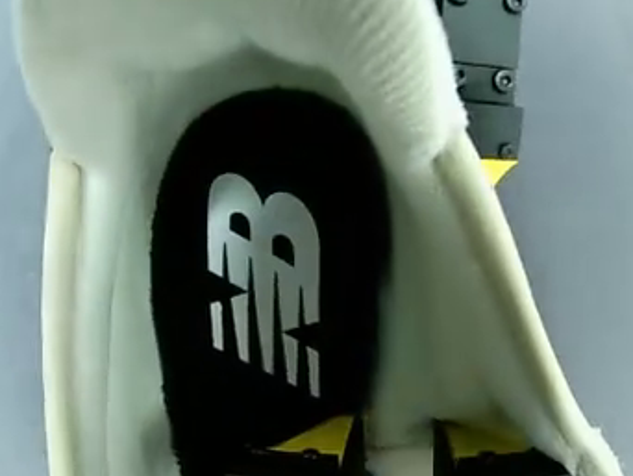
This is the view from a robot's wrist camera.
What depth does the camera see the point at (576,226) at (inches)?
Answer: Its depth is about 5.3in.
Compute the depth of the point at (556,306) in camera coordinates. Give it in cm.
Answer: That's 13.2cm.
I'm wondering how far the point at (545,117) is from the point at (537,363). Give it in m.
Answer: It's about 0.117m.
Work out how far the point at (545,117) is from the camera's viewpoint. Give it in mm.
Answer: Somewhere near 139mm.
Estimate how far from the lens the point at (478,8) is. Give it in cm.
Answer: Around 7.0cm.
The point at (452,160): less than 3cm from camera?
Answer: no
